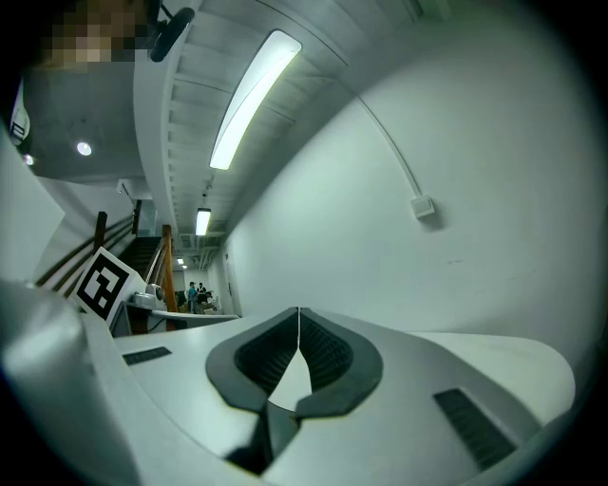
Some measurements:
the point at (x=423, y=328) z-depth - 0.5 metres
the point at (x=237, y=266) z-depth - 2.7 metres
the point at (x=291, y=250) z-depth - 1.3 metres
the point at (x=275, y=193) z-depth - 1.5 metres
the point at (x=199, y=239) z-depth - 3.5 metres
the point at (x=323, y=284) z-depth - 1.0 metres
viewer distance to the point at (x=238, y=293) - 2.8 metres
